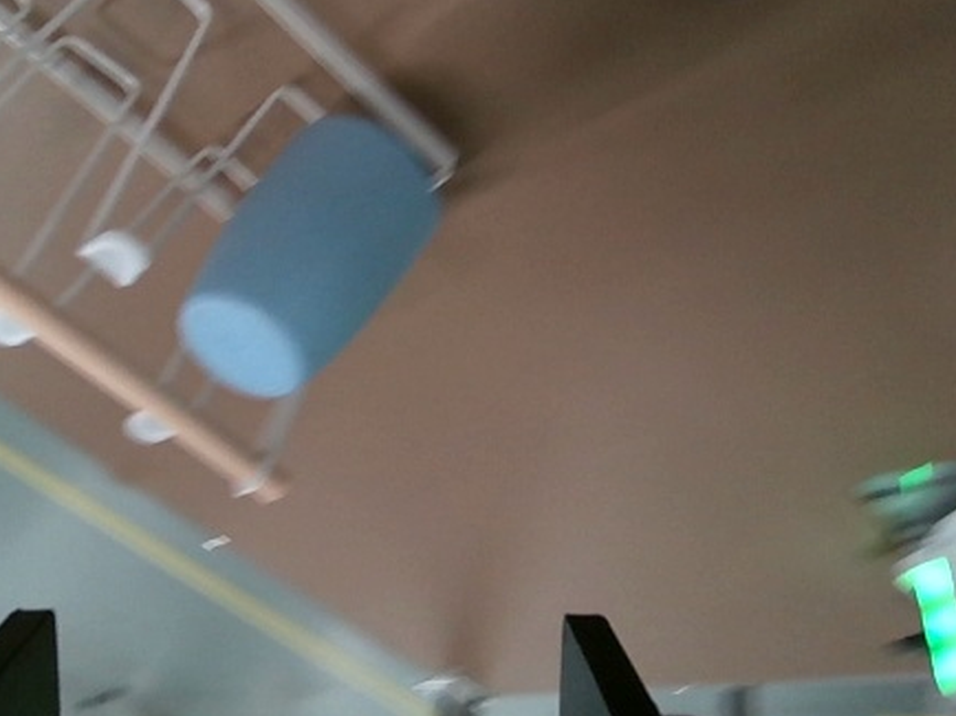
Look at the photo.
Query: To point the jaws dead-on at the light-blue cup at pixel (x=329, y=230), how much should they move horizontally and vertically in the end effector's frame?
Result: left 0.005 m / up 0.076 m
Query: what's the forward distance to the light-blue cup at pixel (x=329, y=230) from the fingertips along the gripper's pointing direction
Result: 0.170 m
